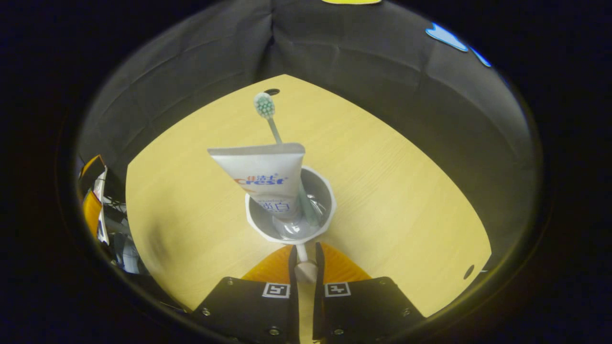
Is point (x=351, y=84) nearer the camera than point (x=363, y=74), or is it the reverse?
Answer:
point (x=363, y=74)
From this vantage point, how far off is point (x=320, y=70), in cm?
Answer:
45 cm
What depth does the camera see point (x=206, y=91) at, in cm?
Answer:
68 cm
Estimate depth: point (x=387, y=101). Report lengths in cm.
Answer:
34 cm
Say the depth of point (x=389, y=115). Report lengths in cm.
Answer:
36 cm
What depth would a depth sensor at the camera report for point (x=347, y=66), in cm?
Answer:
35 cm
What's the 3D distance point (x=320, y=70) to point (x=387, y=101), in cm?
Answer:
30 cm
